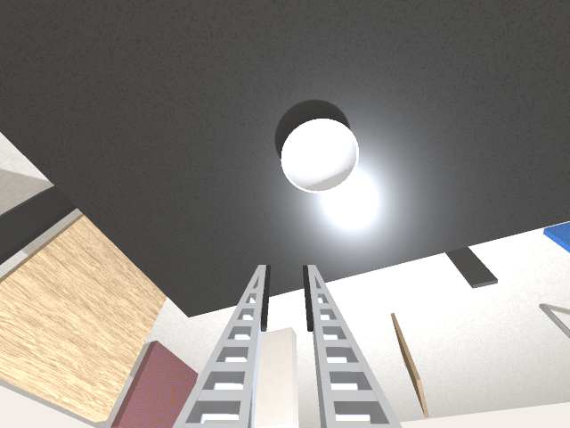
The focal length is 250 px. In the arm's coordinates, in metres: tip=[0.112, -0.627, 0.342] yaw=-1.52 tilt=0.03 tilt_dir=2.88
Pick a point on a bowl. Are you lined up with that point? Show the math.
Bowl: pixel (320, 155)
Where the gripper would land: (288, 118)
Offset right in the picture ≈ 0.055 m
Offset up in the picture ≈ -0.062 m
Picture right, in the arm's axes = (cos(yaw), sin(yaw)) = (cos(-1.52), sin(-1.52)) = (0.051, -0.999)
Picture up, in the arm's axes = (-sin(yaw), cos(yaw)) = (0.999, 0.051)
Move = offset right × picture right + offset up × picture up = 0.055 × (0.051, -0.999) + (-0.062) × (0.999, 0.051) = (-0.059, -0.058) m
Goal = tip + move = (0.112, -0.627) + (-0.059, -0.058) = (0.053, -0.685) m
Distance to move = √((-0.059)² + (-0.058)²) = 0.083 m
Lined up (within 0.02 m)? 0.083 ≥ 0.02, so no
